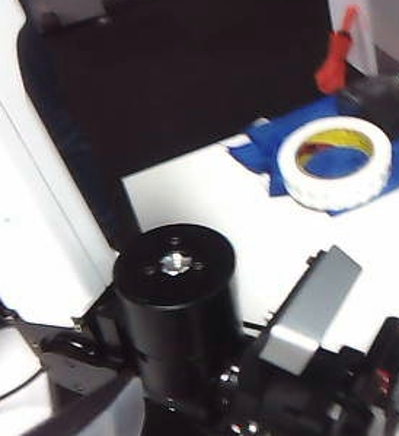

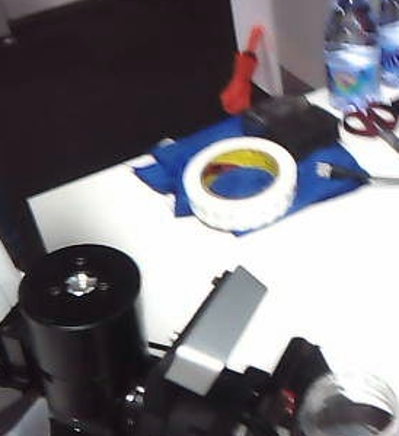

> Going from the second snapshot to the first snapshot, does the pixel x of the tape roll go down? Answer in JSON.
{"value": "no"}
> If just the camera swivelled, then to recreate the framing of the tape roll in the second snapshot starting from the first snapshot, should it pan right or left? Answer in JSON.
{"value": "right"}
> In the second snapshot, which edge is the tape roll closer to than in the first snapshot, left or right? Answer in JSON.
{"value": "left"}
